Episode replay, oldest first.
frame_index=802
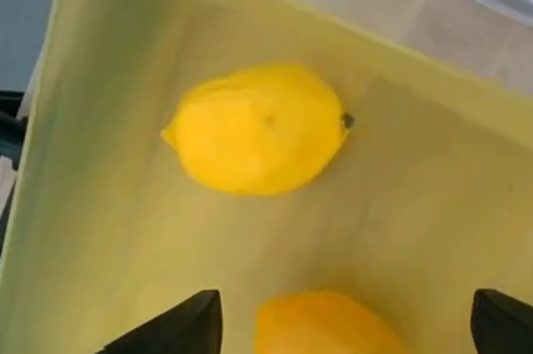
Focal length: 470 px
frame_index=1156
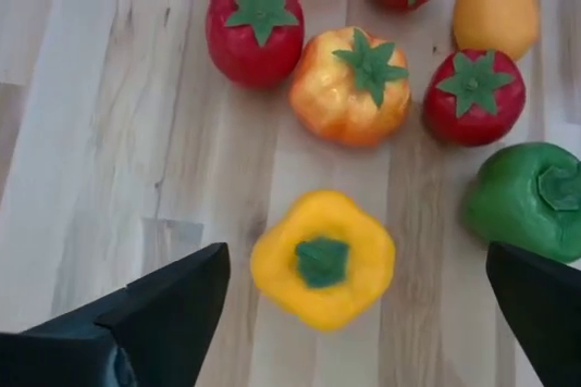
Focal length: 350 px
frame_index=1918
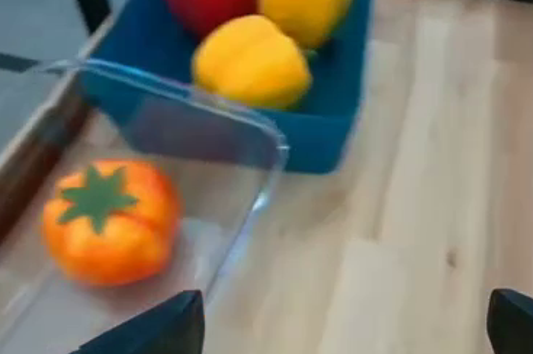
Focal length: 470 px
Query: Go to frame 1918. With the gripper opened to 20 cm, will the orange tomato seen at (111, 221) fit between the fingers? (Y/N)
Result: Y
